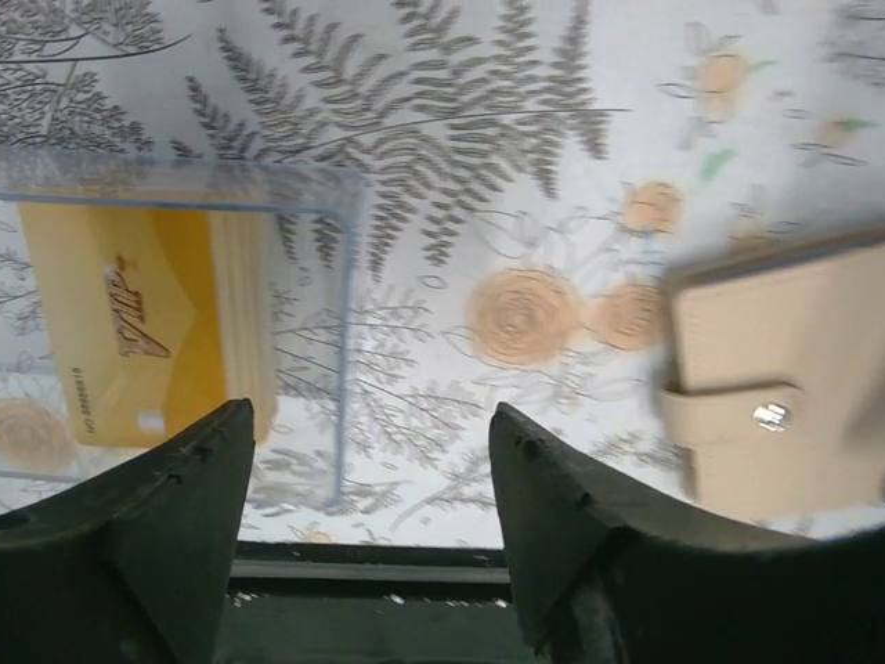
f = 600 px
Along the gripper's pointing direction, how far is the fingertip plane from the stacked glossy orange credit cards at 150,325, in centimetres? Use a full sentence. The fingertips would draw level with the stacked glossy orange credit cards at 150,325 after a forward move of 3.6 centimetres.
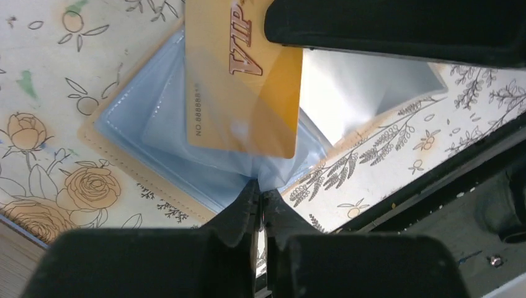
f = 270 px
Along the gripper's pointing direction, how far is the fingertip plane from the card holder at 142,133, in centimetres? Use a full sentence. The fingertips would draw level with the card holder at 142,133 after a forward move of 1.2 centimetres.
